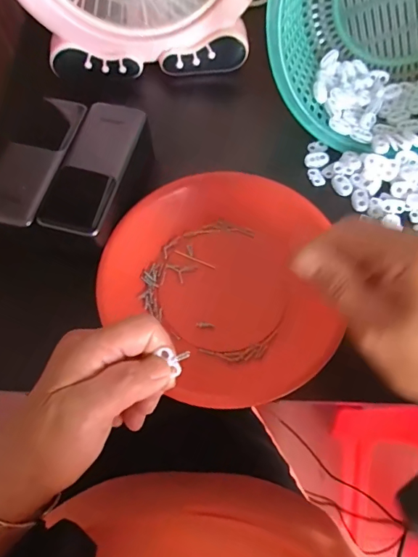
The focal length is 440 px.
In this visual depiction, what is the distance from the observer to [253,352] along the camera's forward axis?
347 mm

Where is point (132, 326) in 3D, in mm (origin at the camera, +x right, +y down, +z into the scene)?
(-44, 27, 251)

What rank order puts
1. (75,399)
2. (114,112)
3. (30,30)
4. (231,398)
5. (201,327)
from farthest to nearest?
(30,30) → (114,112) → (201,327) → (231,398) → (75,399)

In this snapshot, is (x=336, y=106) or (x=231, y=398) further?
(x=336, y=106)

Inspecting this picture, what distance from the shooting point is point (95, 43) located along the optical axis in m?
0.425

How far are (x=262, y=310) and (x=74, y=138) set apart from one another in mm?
219

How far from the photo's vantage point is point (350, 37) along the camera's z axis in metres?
0.422

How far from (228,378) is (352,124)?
263 mm

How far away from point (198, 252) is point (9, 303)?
0.191 meters

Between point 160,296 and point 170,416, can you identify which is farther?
point 170,416

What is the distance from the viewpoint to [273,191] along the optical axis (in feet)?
1.280

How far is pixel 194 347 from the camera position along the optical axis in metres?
0.351

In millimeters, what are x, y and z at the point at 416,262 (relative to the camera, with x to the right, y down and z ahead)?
(100, -8, 212)

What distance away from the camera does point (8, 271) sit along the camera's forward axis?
0.408m

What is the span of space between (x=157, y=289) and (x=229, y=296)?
62 millimetres

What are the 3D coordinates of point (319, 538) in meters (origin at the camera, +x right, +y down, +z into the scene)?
(0.087, 0.204, 0.345)

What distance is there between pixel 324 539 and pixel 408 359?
0.707ft

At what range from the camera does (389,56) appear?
43.2 cm

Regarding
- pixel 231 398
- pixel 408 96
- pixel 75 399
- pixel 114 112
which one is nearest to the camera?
pixel 75 399

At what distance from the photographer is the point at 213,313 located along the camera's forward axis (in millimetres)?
364

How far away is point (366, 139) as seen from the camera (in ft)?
1.350

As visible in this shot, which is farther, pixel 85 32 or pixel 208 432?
pixel 208 432

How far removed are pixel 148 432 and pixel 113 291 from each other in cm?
21.0
